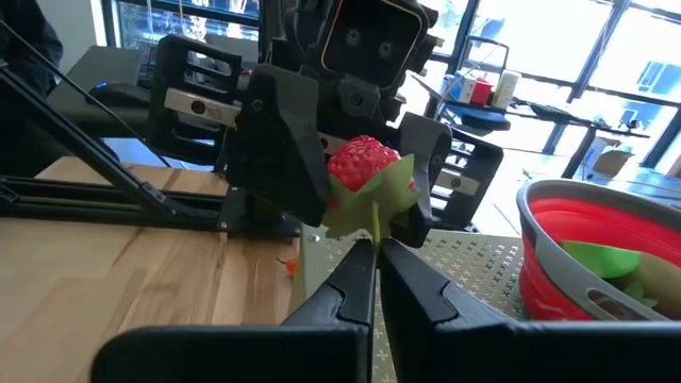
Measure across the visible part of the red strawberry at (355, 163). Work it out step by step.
Physical span ~ 1.9 cm
Edges: (337, 178), (381, 144)
Apparent span = sqrt((381 - 337)**2 + (178 - 144)**2) = 56 px
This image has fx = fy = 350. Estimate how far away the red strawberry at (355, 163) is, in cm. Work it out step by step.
Distance = focal length * physical span / apparent span = 350 * 1.9 / 56 = 11.9 cm
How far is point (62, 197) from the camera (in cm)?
50.2
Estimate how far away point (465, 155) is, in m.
0.203
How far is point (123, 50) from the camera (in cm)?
101.7
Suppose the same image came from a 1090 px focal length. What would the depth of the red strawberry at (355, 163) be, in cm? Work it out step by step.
Distance = focal length * physical span / apparent span = 1090 * 1.9 / 56 = 37.0 cm
